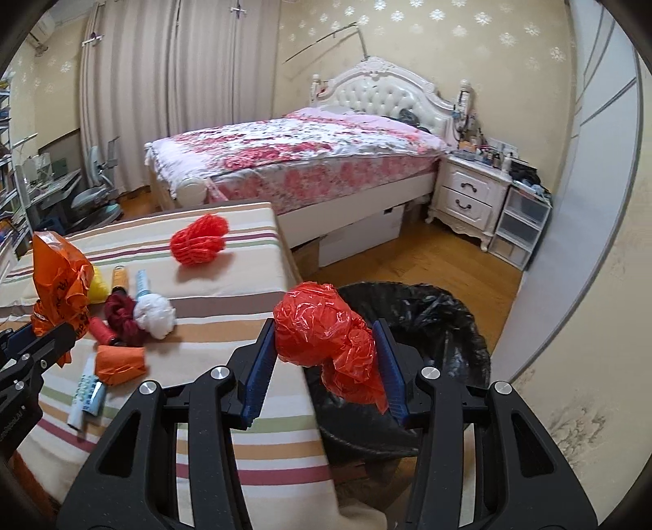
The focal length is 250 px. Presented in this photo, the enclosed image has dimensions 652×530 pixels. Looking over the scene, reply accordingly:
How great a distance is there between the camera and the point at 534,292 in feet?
2.340

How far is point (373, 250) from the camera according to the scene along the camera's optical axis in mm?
1492

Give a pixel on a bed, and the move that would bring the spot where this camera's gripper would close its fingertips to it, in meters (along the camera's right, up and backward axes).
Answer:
(304, 159), offset (-0.083, 0.418, -0.739)

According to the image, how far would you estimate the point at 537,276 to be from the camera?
0.806 m

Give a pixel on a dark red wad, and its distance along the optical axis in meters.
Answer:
[120,314], 0.191 meters

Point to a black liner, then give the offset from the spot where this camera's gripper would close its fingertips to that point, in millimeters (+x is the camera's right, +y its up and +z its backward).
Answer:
(432, 321), offset (159, -52, -221)

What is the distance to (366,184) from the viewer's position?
116.3 centimetres

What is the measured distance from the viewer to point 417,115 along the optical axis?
1.806m

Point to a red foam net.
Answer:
(199,241)

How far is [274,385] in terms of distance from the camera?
0.178m

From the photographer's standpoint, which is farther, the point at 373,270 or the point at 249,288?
the point at 373,270

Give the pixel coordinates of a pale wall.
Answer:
(615,312)

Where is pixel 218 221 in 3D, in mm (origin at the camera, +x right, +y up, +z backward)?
(-135, 52, -289)

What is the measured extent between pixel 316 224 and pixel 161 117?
2.426 m

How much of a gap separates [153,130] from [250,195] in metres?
2.404

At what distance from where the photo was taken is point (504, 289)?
48.59 inches

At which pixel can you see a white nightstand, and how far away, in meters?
(468, 196), 1.492 meters

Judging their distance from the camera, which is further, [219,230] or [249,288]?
[219,230]

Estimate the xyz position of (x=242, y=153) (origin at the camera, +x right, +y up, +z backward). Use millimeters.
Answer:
(-301, 391, -799)

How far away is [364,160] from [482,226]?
3.368ft

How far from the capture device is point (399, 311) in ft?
1.223

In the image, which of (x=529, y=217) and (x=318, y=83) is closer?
(x=529, y=217)

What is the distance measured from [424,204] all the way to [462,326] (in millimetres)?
1614
